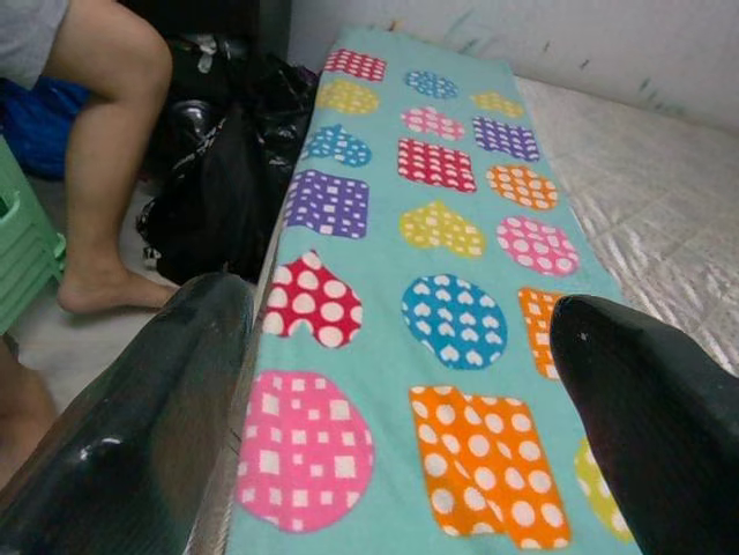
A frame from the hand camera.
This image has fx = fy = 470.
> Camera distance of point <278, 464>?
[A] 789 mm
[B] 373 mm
B
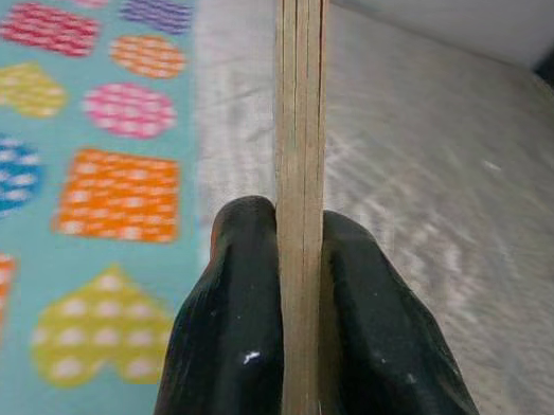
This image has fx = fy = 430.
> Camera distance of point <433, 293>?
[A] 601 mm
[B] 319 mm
A
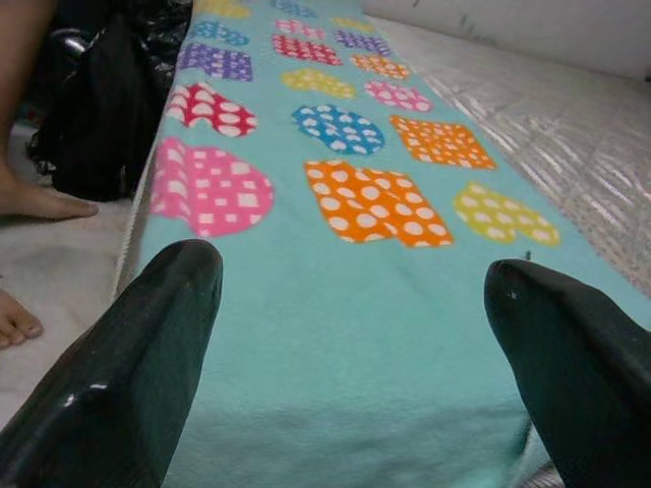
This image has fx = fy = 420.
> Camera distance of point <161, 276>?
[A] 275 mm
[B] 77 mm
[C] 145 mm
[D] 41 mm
B
